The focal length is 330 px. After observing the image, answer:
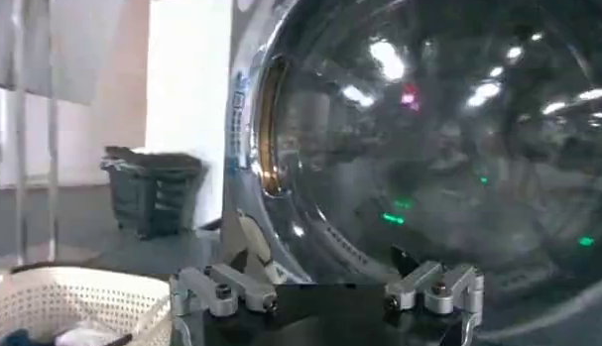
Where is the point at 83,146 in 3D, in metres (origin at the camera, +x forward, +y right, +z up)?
(3.071, -2.023, 0.249)

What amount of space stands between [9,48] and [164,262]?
0.949 metres

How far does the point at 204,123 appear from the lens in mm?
1717

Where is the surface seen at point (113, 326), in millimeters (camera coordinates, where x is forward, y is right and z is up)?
(736, -422, -346)

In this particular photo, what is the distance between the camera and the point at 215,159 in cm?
167.7

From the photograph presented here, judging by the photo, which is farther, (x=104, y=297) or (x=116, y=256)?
(x=116, y=256)

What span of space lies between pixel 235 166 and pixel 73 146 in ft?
10.595

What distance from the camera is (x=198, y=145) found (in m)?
1.746

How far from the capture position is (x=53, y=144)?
1.299 meters

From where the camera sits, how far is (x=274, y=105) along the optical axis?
1.560 ft

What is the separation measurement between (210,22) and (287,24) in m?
1.465

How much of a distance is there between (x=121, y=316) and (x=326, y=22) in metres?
0.743

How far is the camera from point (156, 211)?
5.152ft

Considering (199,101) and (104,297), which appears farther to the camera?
(199,101)

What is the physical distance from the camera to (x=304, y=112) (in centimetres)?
48.9

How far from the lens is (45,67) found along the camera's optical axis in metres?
1.302

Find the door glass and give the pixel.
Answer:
[431,138]

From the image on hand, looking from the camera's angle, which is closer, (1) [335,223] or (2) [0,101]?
(1) [335,223]
